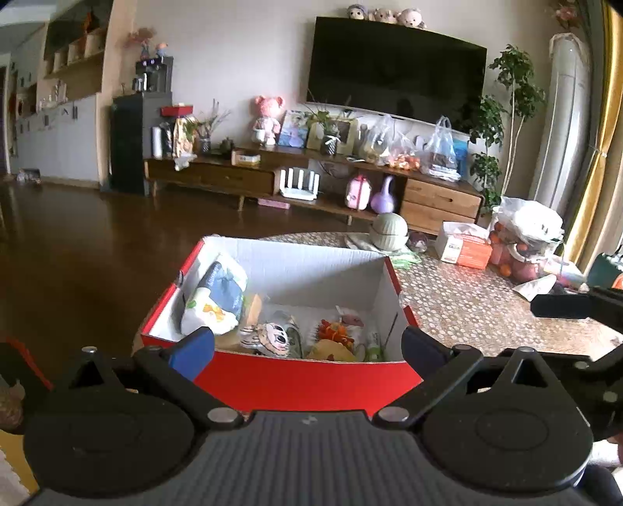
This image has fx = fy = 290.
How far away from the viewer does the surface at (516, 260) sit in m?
about 0.62 m
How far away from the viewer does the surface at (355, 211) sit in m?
about 1.88 m
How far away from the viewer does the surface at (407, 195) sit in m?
about 1.70 m
